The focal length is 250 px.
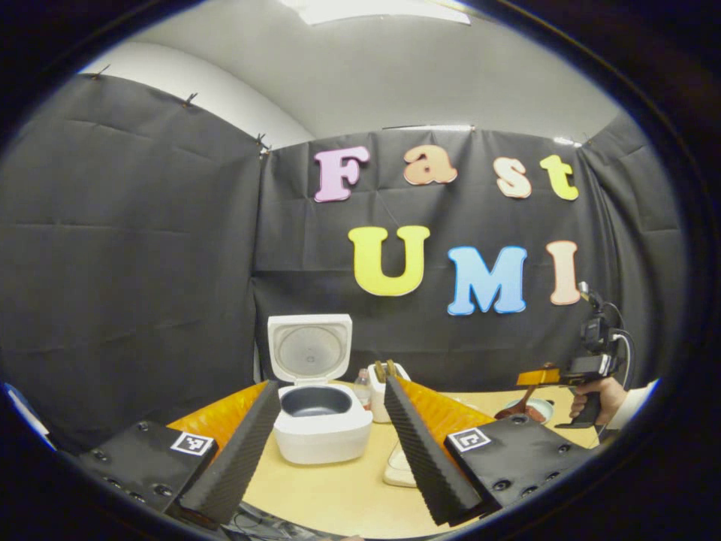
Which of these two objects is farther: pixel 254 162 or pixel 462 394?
pixel 254 162

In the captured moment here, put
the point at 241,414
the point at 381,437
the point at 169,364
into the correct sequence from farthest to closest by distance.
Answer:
the point at 169,364 > the point at 381,437 > the point at 241,414

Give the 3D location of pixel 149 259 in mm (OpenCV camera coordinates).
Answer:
(-751, -50, 613)

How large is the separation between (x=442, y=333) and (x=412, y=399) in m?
0.899

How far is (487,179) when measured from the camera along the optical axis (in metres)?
0.936

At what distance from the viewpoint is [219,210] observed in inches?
37.91

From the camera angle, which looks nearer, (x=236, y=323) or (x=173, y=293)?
(x=173, y=293)

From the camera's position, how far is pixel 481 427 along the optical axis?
7.0cm

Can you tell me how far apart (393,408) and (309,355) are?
0.646m

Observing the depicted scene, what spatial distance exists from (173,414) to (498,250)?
156.4cm

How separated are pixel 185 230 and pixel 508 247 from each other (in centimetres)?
134.9

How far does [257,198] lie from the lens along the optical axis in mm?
1247

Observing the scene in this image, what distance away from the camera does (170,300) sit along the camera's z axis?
696 millimetres

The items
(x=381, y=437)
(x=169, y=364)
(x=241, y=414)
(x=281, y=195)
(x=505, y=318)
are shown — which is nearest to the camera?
(x=241, y=414)

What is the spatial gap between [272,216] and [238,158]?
449mm

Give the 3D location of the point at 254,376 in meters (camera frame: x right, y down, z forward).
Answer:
(-0.548, 0.647, 1.079)

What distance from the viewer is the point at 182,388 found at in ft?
2.163

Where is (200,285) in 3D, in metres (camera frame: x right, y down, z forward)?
(-0.668, 0.068, 0.843)

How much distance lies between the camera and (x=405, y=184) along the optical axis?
3.423ft

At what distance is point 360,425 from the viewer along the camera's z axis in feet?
1.476

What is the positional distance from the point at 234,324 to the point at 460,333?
1.016 m

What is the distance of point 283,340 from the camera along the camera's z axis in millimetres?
657

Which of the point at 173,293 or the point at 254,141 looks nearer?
the point at 173,293
